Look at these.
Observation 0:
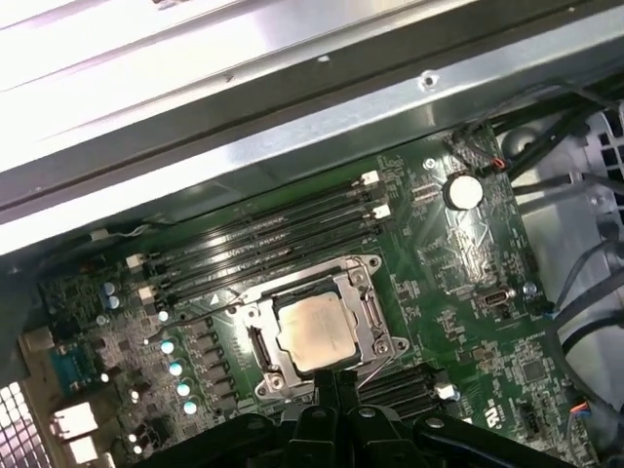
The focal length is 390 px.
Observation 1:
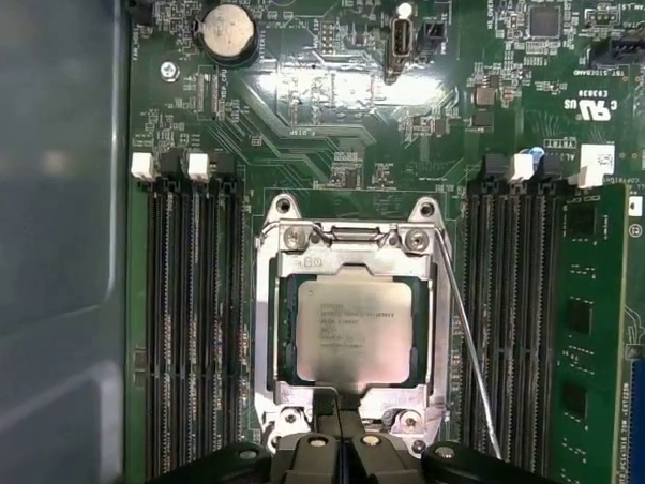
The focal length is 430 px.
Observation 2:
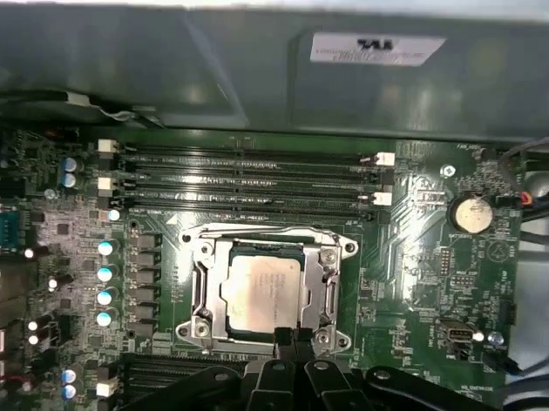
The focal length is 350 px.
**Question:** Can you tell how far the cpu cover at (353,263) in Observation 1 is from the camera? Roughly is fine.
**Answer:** 0.16 meters

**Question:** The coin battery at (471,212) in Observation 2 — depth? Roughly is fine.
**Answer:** 0.19 meters

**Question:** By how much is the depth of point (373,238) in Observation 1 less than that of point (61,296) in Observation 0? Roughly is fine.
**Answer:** 0.09 meters

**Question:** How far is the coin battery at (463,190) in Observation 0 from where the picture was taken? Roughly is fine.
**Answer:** 0.23 meters

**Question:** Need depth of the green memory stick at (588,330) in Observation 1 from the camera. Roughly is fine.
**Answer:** 0.15 meters

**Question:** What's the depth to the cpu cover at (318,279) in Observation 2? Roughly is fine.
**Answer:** 0.19 meters

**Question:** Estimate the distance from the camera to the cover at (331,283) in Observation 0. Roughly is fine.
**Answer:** 0.24 meters

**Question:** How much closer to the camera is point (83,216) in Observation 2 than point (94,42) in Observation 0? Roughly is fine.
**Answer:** 0.06 meters

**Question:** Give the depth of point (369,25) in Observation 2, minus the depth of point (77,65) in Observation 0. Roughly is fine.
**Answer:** -0.19 meters

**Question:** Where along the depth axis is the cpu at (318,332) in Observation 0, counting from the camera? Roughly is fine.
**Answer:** 0.24 meters

